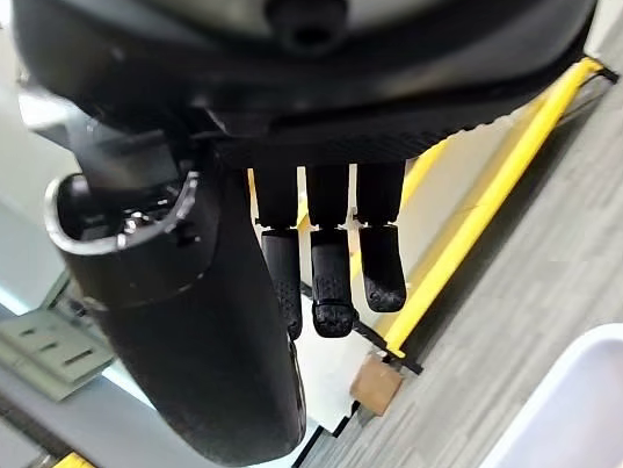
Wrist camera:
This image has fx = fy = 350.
Prompt: Distance of pixel column 276, row 353 from the lens? (in mm)
Response: 73 mm

Prompt: Distance of pixel column 86, row 62 from the lens? (in mm)
Response: 46 mm

Prompt: Distance of pixel column 555, row 282 from the lens? (in mm)
Response: 1236 mm

Prompt: Distance of pixel column 476, row 415 from the lens? (in mm)
Response: 1156 mm

Prompt: Distance of pixel column 281, row 258 from the lens? (in mm)
Response: 135 mm

